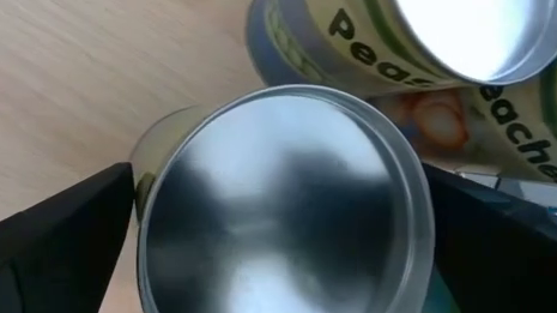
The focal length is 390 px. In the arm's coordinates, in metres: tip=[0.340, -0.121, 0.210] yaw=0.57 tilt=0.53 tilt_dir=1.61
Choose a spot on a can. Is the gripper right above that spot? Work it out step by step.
Can: pixel (277, 210)
Spot straight below the gripper: (277, 175)
Offset right in the picture ≈ -0.007 m
Offset up in the picture ≈ -0.006 m
Picture right, in the arm's axes = (cos(yaw), sin(yaw)) = (cos(0.57), sin(0.57)) = (0.842, 0.540)
Picture up, in the arm's axes = (-sin(yaw), cos(yaw)) = (-0.540, 0.842)
Move = offset right × picture right + offset up × picture up = -0.007 × (0.842, 0.540) + (-0.006) × (-0.540, 0.842) = (-0.003, -0.009) m
Target = tip + move = (0.340, -0.121) + (-0.003, -0.009) = (0.337, -0.130) m
Length of the move = √((-0.003)² + (-0.009)²) = 0.009 m
Lined up (within 0.02 m)? 0.009 < 0.02, so yes
